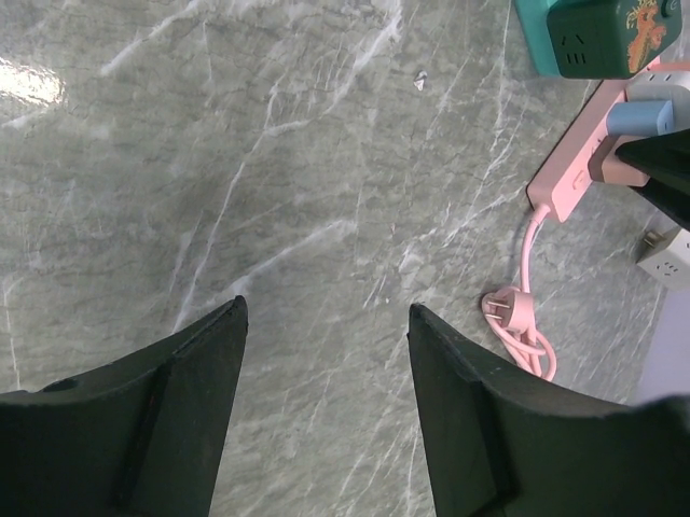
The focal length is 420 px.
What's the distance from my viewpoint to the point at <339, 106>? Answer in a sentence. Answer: The depth of the point at <339, 106> is 26 cm.
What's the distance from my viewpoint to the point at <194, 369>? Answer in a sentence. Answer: The depth of the point at <194, 369> is 10 cm.
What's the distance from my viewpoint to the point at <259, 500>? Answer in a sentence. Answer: The depth of the point at <259, 500> is 31 cm.
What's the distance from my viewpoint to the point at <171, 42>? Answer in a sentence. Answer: The depth of the point at <171, 42> is 21 cm.
